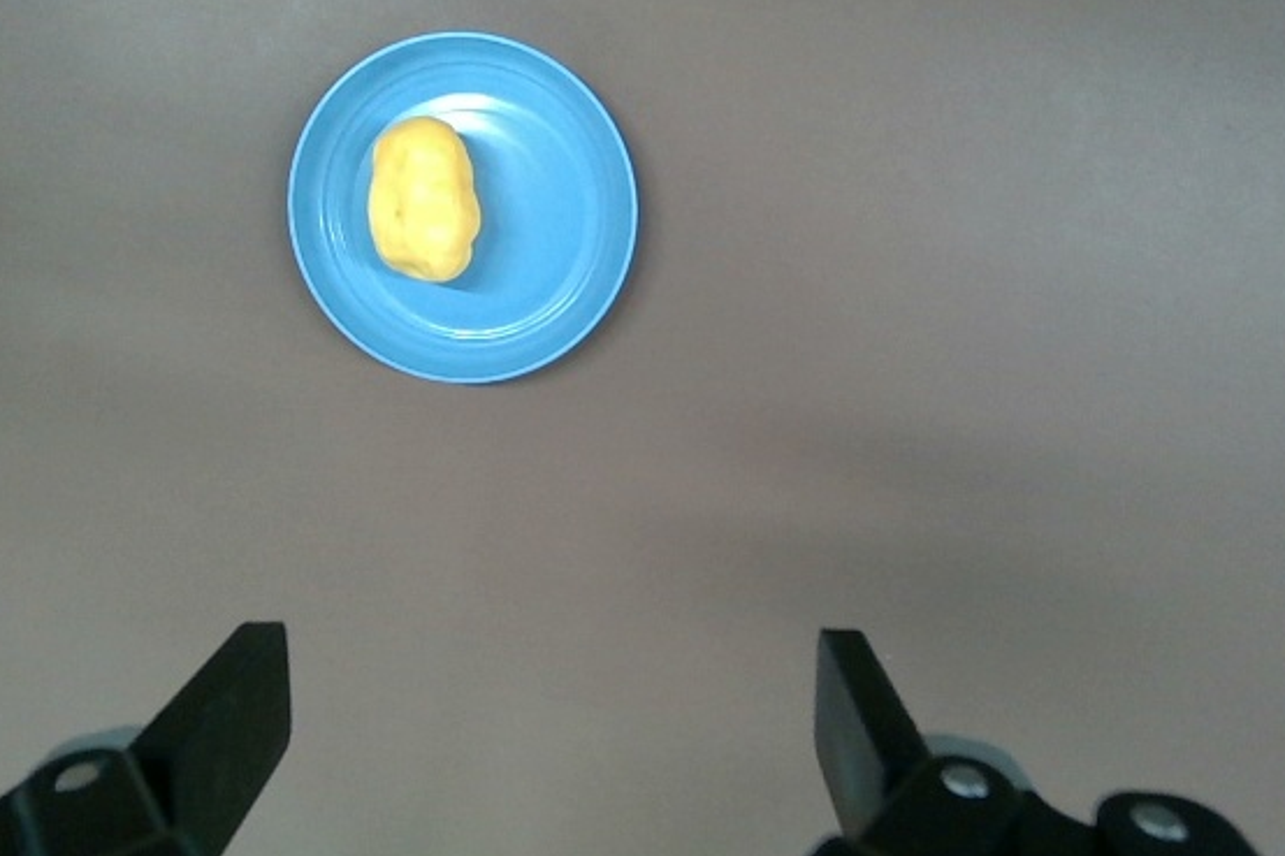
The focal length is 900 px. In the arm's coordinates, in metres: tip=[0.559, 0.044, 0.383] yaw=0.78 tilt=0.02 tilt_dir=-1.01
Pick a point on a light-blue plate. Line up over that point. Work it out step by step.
Light-blue plate: pixel (555, 177)
Where the gripper would land: (599, 332)
Error right in the image ≈ -0.024 m
Error up in the image ≈ 0.093 m
Image right, in the arm's axes = (cos(yaw), sin(yaw)) = (cos(0.78), sin(0.78)) = (0.711, 0.703)
Image up, in the arm's axes = (-sin(yaw), cos(yaw)) = (-0.703, 0.711)
Move = error right × image right + error up × image up = -0.024 × (0.711, 0.703) + 0.093 × (-0.703, 0.711) = (-0.082, 0.049) m
New position = tip + move = (0.559, 0.044) + (-0.082, 0.049) = (0.477, 0.093) m
Distance to move = √((-0.082)² + 0.049²) = 0.096 m
Lined up before moving (within 0.02 m)? 0.096 ≥ 0.02, so no
